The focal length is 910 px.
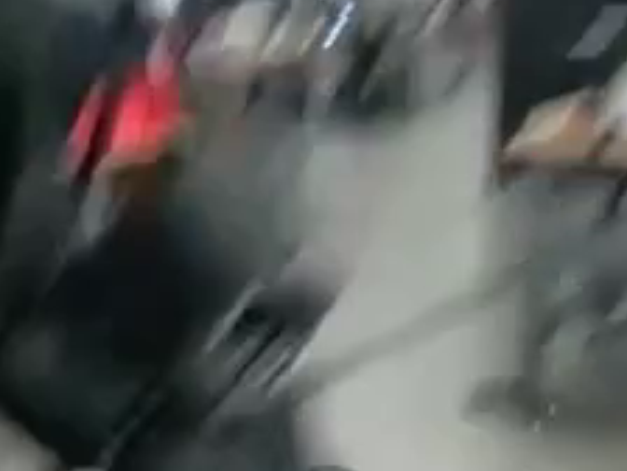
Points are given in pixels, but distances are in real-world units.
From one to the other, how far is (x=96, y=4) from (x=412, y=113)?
5760 millimetres

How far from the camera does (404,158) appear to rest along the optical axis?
5.92 metres

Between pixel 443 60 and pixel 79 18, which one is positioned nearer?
pixel 79 18

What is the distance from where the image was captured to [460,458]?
257.5 cm

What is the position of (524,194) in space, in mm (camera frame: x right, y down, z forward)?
(571, -103, 2766)

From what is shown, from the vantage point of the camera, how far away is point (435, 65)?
5.86m

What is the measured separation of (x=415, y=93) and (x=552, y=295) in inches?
123.20

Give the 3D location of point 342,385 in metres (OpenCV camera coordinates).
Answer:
(0.088, 0.495, 3.037)

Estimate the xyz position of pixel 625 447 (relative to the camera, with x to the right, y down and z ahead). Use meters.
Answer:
(0.833, 0.586, 2.652)

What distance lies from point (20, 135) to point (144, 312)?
0.06 meters

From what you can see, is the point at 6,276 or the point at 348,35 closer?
the point at 6,276

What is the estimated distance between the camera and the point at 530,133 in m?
2.59

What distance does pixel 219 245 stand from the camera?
0.731 ft

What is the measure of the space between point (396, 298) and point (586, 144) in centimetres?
151.3

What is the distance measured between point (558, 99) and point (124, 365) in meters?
2.74

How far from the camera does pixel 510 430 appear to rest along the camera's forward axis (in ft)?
8.99

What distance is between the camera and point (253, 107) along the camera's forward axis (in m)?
4.16

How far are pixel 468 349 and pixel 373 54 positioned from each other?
281.2 centimetres

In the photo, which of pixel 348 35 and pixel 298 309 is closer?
pixel 298 309

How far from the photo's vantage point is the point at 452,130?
6.14 metres

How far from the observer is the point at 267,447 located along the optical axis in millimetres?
242
